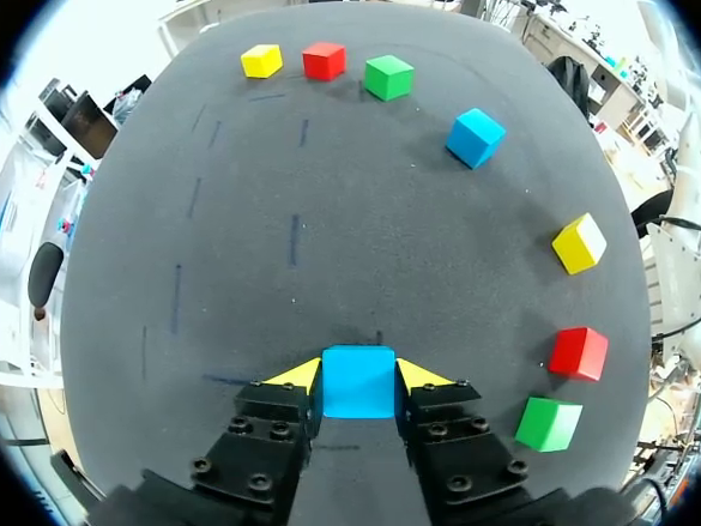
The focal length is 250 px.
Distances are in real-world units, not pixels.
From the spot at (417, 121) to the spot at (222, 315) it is 20.2 centimetres.
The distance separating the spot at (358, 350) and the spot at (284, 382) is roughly 3.6 centimetres.
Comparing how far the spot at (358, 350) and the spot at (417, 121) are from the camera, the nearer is the spot at (358, 350).
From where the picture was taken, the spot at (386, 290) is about 13.9 centimetres away.
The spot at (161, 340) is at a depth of 13.0 centimetres.
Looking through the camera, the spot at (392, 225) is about 15.1 centimetres away.
